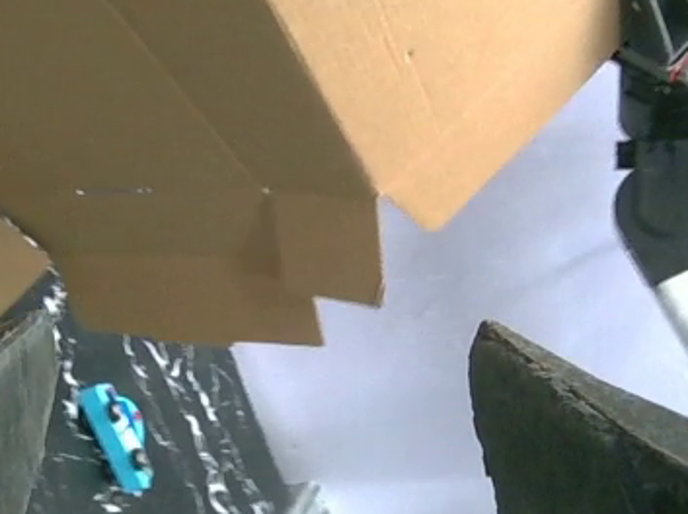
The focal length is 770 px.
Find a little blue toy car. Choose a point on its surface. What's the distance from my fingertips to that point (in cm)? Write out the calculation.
Where the fingertips would meet: pixel (257, 334), depth ~ 14.9 cm
Little blue toy car: pixel (110, 415), depth ~ 53.1 cm
Forward = object depth - fingertip depth = 53.1 - 14.9 = 38.2 cm
Right of the fingertips ~ -10.7 cm
Down from the fingertips ~ 10.6 cm
Straight-line distance = sqrt(forward**2 + right**2 + down**2) = sqrt(38.2**2 + (-10.7)**2 + 10.6**2) = 41.1 cm
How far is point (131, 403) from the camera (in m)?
0.56
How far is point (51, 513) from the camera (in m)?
0.47
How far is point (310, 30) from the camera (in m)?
0.22
